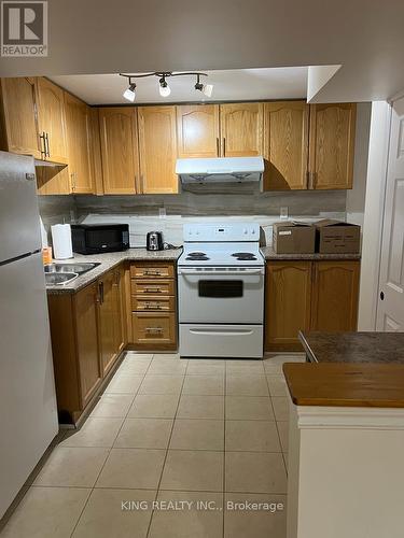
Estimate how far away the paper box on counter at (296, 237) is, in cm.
335.4
